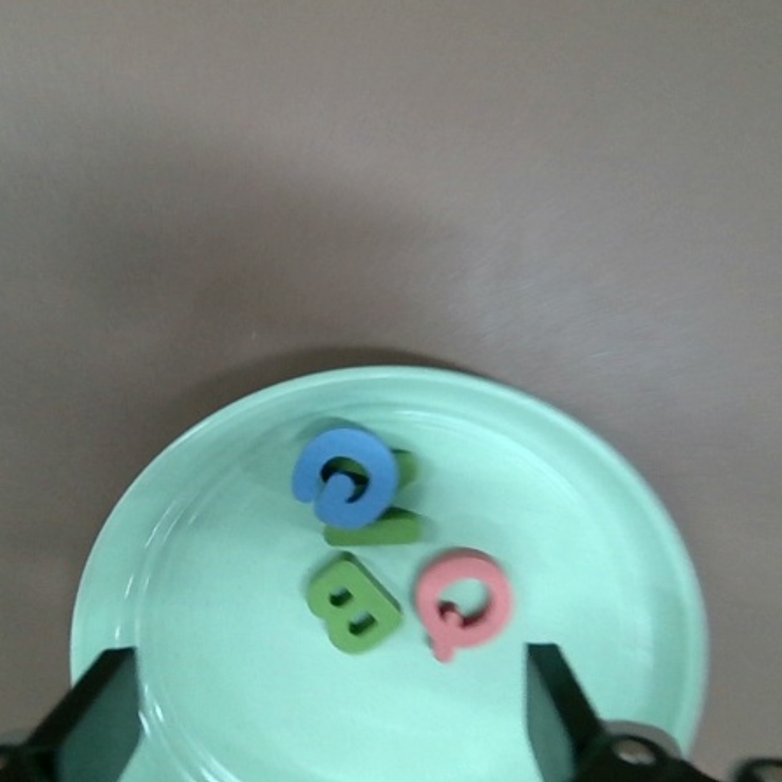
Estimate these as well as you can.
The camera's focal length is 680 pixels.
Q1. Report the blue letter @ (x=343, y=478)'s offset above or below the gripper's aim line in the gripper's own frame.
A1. It's 1.4 inches up in the gripper's frame.

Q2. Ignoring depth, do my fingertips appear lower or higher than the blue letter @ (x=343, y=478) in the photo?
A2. In the photo, the fingertips appear lower than the blue letter @ (x=343, y=478).

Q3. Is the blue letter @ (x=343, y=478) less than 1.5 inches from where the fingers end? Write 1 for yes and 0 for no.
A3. 0

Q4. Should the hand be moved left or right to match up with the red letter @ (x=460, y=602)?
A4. Right, as far as I can tell.

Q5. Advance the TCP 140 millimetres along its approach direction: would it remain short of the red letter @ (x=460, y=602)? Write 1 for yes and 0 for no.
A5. 0

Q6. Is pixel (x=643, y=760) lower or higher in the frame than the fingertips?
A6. In the frame, pixel (x=643, y=760) appears lower than the fingertips.

